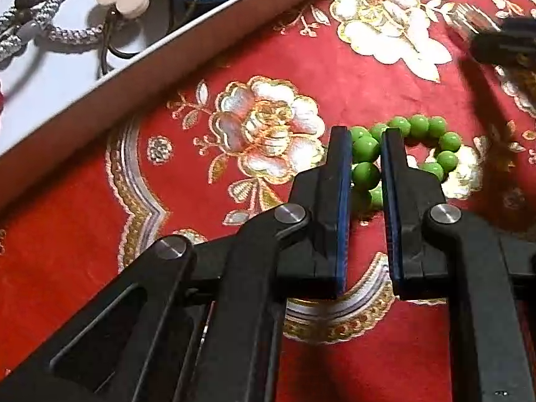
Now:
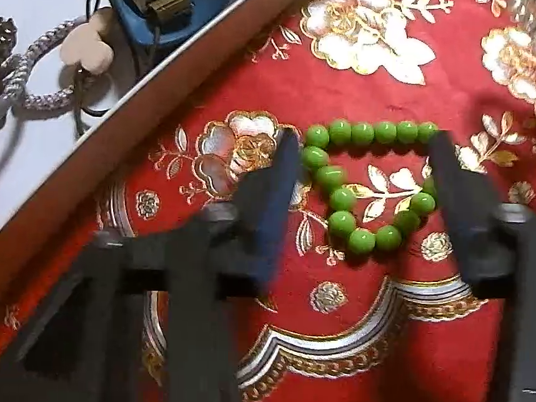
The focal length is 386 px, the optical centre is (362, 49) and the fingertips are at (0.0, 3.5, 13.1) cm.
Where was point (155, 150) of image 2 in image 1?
[174, 100]
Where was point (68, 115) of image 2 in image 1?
[92, 53]
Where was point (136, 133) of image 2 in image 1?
[158, 81]
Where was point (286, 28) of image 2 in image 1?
[316, 8]
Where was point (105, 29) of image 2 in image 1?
out of view
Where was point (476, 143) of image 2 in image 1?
[478, 145]
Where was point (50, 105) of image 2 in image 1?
[76, 41]
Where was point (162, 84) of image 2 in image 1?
[192, 39]
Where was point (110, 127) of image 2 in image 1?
[135, 72]
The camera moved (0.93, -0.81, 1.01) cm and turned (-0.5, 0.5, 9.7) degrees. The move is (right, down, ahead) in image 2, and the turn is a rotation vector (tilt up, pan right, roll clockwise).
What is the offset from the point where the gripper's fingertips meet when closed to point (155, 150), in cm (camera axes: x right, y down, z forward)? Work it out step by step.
Same point in image 1: (174, 100)
Lens distortion: too large to triangulate
Depth ~ 13.9 cm
Right of the camera ~ -8.6 cm
Down from the camera ~ 4.2 cm
Offset = (right, down, depth) - fingertips = (-8.6, 4.2, 13.9) - (0.0, 3.5, 13.1) = (-8.6, 0.7, 0.8) cm
Would closing now pinch that exact spot? no
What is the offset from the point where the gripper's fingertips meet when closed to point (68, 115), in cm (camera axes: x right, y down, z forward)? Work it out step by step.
Same point in image 1: (92, 53)
Lens distortion: too large to triangulate
Depth ~ 13.8 cm
Right of the camera ~ -13.6 cm
Down from the camera ~ 3.0 cm
Offset = (right, down, depth) - fingertips = (-13.6, 3.0, 13.8) - (0.0, 3.5, 13.1) = (-13.6, -0.5, 0.7) cm
Would closing now pinch that exact spot? no
